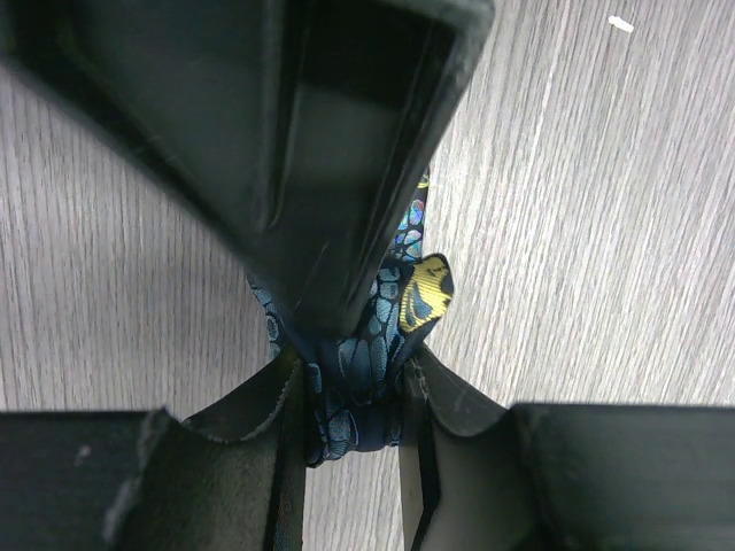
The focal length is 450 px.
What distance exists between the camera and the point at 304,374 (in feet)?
0.356

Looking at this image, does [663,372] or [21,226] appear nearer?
[21,226]

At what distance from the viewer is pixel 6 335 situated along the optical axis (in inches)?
5.64

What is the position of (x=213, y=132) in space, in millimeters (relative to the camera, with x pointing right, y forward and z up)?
(-26, 76, 25)

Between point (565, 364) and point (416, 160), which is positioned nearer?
point (416, 160)

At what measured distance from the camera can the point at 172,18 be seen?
0.063 metres

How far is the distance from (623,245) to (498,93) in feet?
0.230

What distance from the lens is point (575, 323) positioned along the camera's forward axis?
165 mm

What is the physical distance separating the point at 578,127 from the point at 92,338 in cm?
17.3

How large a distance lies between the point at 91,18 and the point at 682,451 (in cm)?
8.5

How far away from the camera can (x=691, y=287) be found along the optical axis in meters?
0.166

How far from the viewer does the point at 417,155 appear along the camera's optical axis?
0.248 feet

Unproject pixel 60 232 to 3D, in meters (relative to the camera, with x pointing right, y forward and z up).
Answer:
(-0.094, 0.136, 0.014)

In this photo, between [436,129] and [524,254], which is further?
[524,254]

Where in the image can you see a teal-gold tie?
(368, 357)

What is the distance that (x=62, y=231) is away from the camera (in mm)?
136

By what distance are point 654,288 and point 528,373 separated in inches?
2.18

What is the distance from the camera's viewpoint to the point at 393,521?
0.180 metres
